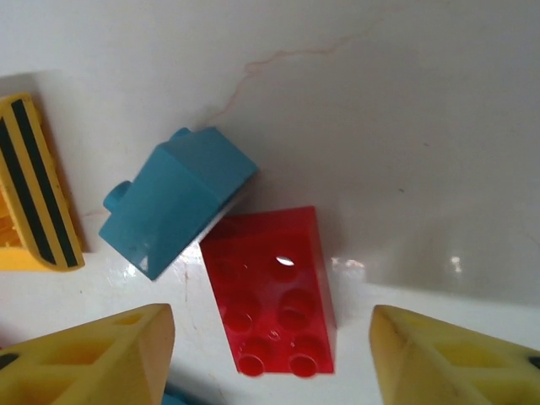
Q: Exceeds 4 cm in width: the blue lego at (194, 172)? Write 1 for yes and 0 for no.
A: 0
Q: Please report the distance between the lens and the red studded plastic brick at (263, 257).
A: Around 9.0 cm
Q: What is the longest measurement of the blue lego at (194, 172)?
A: Around 4.2 cm
